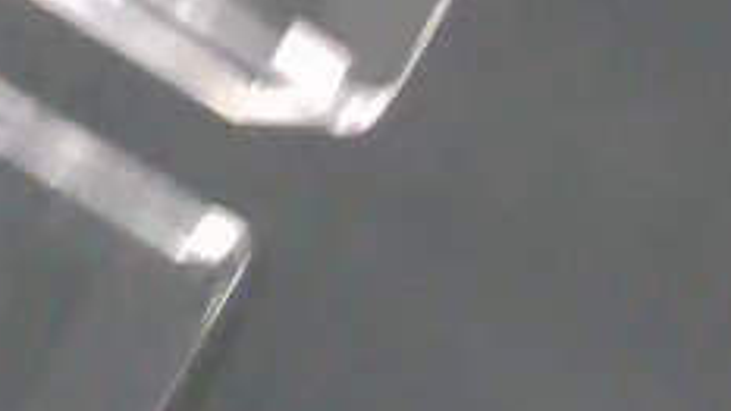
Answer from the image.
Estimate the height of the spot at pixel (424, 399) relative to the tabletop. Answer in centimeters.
0.0
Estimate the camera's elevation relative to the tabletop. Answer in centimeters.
35.0
